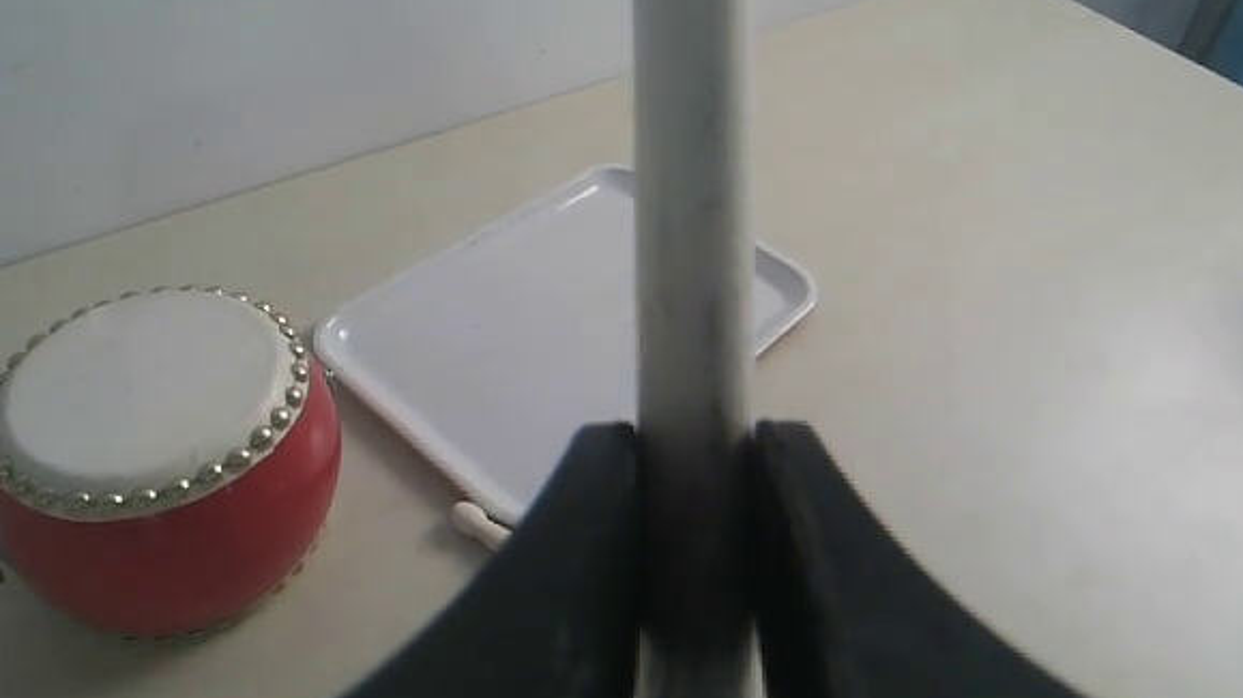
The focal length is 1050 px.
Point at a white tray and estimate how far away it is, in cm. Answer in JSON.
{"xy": [488, 351], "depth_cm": 60.5}
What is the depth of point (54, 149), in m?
0.608
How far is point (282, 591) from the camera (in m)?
0.482
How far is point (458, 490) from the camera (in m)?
0.531
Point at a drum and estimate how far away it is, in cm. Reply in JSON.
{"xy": [168, 422], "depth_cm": 42.1}
